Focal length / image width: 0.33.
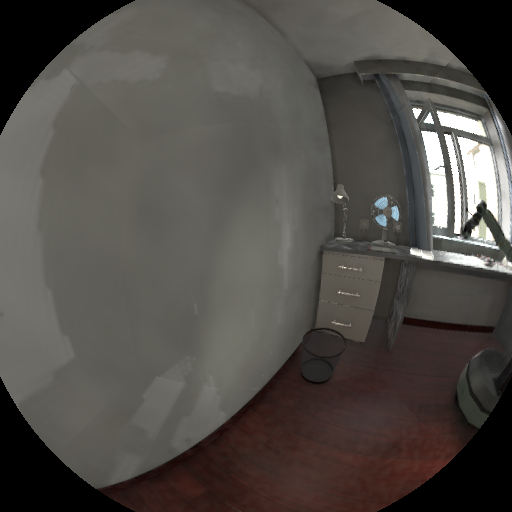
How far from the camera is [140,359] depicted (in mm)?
272

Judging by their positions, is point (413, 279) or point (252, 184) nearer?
point (252, 184)

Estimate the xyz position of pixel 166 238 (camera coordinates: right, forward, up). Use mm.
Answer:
(-186, 319, 36)

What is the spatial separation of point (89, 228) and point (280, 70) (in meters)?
1.163

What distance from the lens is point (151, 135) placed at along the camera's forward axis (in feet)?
0.794

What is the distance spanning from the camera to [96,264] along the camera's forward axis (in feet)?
0.677

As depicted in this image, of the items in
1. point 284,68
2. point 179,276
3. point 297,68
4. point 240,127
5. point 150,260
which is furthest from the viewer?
point 297,68

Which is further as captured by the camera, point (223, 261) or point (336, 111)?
point (336, 111)

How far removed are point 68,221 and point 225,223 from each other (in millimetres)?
372

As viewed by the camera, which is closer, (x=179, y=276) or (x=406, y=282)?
(x=179, y=276)

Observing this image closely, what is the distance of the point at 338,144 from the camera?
122.5 cm

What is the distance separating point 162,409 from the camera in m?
0.297

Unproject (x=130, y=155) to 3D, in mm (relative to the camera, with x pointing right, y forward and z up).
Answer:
(-239, 222, 191)

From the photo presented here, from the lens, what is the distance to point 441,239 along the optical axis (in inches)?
31.50

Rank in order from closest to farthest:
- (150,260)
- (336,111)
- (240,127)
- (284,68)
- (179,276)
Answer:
(150,260)
(179,276)
(240,127)
(284,68)
(336,111)

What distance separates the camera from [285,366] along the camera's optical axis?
918 mm

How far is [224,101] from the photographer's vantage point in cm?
35.8

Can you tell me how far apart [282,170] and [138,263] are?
0.621m

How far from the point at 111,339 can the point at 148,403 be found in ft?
0.762

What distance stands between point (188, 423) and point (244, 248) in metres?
0.675

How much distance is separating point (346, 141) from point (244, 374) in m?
1.878

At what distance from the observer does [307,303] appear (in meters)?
1.063

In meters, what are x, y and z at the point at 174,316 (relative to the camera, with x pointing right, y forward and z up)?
(-0.189, 0.347, -0.140)
